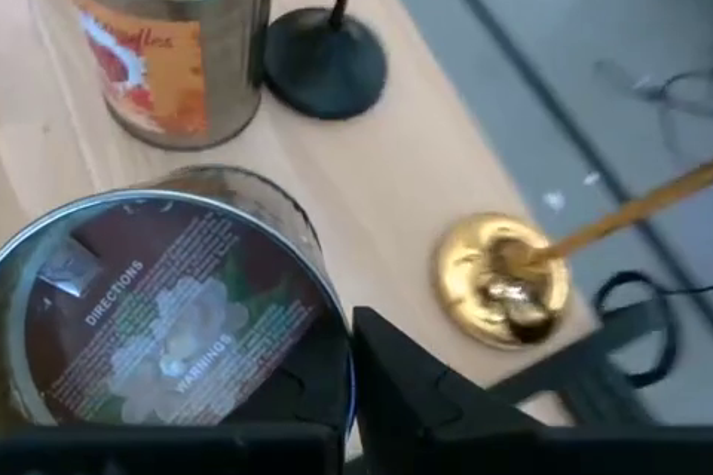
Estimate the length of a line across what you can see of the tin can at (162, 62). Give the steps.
Actual size ~ 6.3 cm
Edge pixels: (98, 62), (260, 62)
Size in pixels = 260 - 98 = 162 px
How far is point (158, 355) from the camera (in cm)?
12.4
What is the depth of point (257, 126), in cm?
23.8
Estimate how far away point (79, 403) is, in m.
0.123
